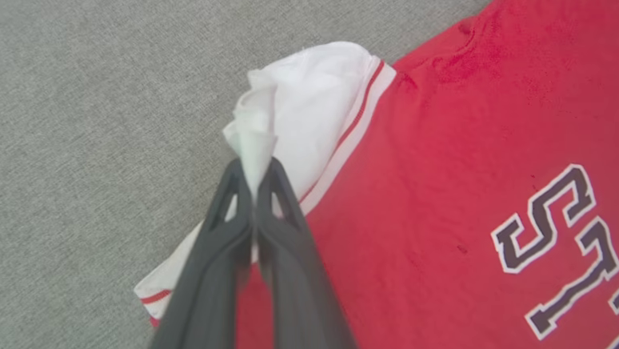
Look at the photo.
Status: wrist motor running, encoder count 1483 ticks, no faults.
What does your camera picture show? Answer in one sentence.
It shows a gripper pinching the white part of a red garment with lettering, which is spread on a grey surface.
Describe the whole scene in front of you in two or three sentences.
A red garment with white parts and dark, white-outlined lettering lies on a grey surface. My dark gripper reaches in from the bottom of the view, with its fingers pinching a bit of white fabric.
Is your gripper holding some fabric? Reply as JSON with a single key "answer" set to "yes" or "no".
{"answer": "yes"}
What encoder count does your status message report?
The encoder count is 1483 ticks.
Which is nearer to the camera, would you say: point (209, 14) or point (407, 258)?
point (407, 258)
